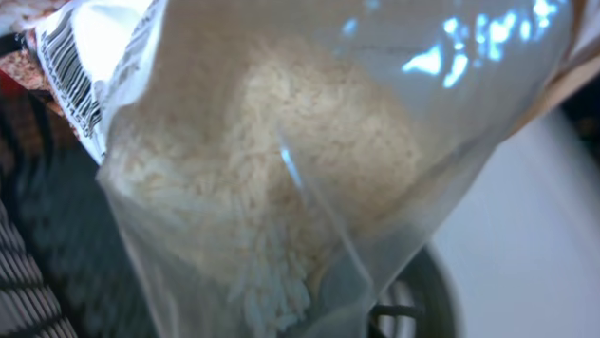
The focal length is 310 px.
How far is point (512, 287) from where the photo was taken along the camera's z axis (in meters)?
0.374

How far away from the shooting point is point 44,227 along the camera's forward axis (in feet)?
1.099

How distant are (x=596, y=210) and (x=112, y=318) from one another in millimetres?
582

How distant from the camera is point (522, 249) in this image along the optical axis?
1.239 ft

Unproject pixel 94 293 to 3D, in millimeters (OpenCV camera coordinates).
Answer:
(-229, 139, 339)

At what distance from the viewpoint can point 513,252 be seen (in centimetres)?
37.8

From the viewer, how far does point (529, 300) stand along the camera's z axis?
0.370 metres

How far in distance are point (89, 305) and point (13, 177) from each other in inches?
6.47

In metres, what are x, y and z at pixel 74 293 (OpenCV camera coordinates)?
(-0.244, 0.135, 0.329)

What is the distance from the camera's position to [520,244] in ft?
1.243

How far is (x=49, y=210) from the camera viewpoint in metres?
0.343

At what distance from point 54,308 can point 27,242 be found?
76mm

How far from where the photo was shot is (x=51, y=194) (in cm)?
34.8

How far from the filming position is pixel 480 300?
372 millimetres

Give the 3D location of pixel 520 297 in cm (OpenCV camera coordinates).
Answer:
(26.7, 15.6, 37.1)

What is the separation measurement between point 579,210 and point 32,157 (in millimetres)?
655
